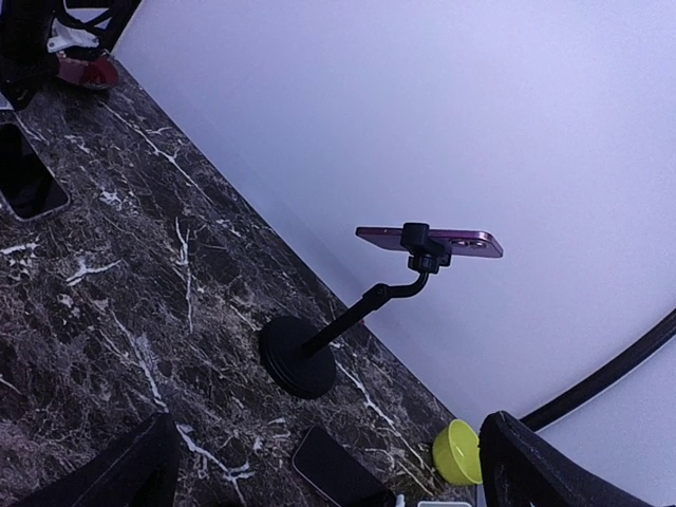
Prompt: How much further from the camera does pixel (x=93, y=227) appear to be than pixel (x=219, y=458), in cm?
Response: Pixel (x=93, y=227) is 5.8 centimeters farther back.

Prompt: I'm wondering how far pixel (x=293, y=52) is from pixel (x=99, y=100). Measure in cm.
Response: Around 32.8 centimeters, point to point.

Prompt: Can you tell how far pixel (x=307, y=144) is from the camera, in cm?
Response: It's 57.6 centimeters away.

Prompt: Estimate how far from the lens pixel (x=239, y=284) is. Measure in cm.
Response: 45.3 centimeters or so.

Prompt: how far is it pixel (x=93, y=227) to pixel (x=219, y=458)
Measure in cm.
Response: I get 26.7 centimeters.

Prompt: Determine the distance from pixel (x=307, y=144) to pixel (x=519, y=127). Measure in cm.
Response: Around 33.9 centimeters, point to point.

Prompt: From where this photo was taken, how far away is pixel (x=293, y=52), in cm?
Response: 53.2 centimeters or so.

